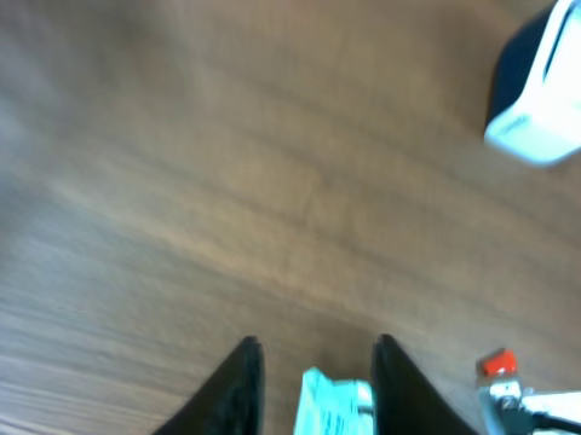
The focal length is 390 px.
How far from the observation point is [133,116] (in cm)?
28.4

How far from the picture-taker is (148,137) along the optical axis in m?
0.284

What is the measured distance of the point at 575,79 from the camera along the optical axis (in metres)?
0.325

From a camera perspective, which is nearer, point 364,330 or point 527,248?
point 364,330

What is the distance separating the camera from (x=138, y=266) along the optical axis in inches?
10.39

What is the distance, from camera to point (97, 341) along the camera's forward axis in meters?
0.248

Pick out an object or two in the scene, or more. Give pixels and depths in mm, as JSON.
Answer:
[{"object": "scanner", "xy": [562, 79], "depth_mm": 322}, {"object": "packet", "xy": [338, 409], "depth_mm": 256}]

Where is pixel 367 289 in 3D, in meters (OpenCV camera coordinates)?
(0.061, 0.057, 0.305)

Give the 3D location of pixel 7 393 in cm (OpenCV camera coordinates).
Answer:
(-15.8, 9.9, 23.1)

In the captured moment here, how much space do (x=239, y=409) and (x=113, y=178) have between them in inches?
9.27

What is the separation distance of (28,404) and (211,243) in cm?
13.7

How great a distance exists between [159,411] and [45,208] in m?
0.146

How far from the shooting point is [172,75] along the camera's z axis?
29.9 centimetres

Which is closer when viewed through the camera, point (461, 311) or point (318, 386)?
point (318, 386)

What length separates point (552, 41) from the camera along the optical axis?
1.044 feet

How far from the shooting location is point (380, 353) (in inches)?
3.27

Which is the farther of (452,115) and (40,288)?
(452,115)
